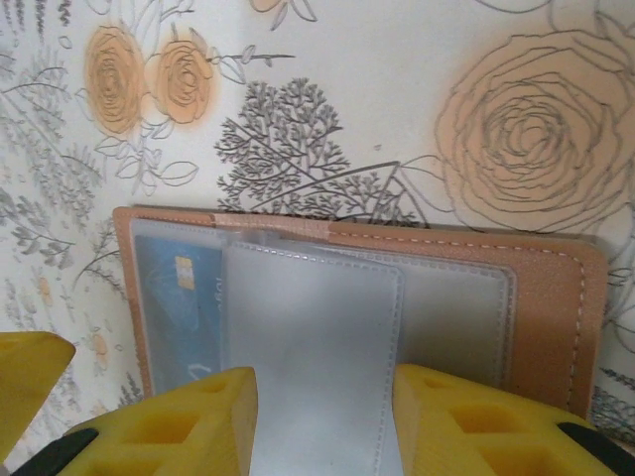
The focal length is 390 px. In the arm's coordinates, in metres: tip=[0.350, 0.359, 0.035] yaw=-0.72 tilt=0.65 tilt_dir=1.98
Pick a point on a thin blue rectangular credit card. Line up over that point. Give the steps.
Thin blue rectangular credit card: pixel (180, 273)
Going straight down, the gripper lands at: (356, 359)
Gap right in the image ≈ -0.073 m
Gap up in the image ≈ 0.015 m
Image right, in the arm's axes = (cos(yaw), sin(yaw)) = (cos(-0.72), sin(-0.72)) = (0.752, -0.659)
Image up, in the arm's axes = (-sin(yaw), cos(yaw)) = (0.659, 0.752)
Move = gap right × image right + gap up × image up = -0.073 × (0.752, -0.659) + 0.015 × (0.659, 0.752) = (-0.045, 0.059) m
Goal = tip + move = (0.350, 0.359) + (-0.045, 0.059) = (0.305, 0.418) m
Distance to move = √((-0.045)² + 0.059²) = 0.074 m
Already lined up (within 0.02 m)? 0.074 ≥ 0.02, so no
